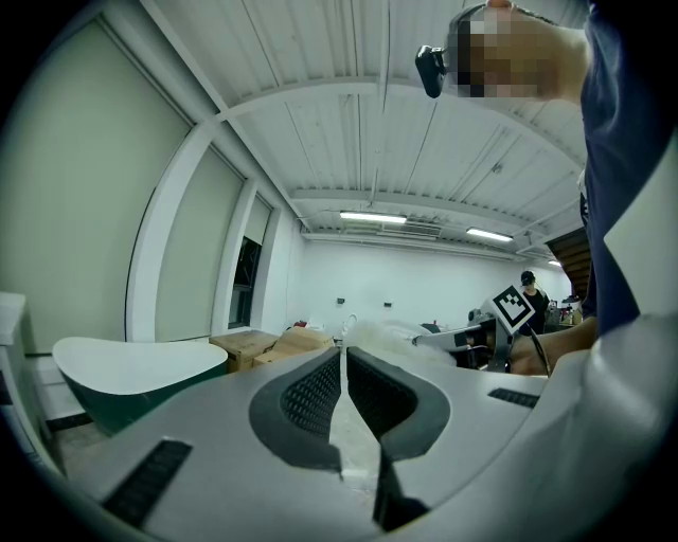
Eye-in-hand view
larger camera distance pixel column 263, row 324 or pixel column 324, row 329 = Pixel column 324, row 329
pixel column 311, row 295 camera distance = 12 feet
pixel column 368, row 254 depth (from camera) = 12 feet
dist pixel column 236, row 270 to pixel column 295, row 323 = 6 feet
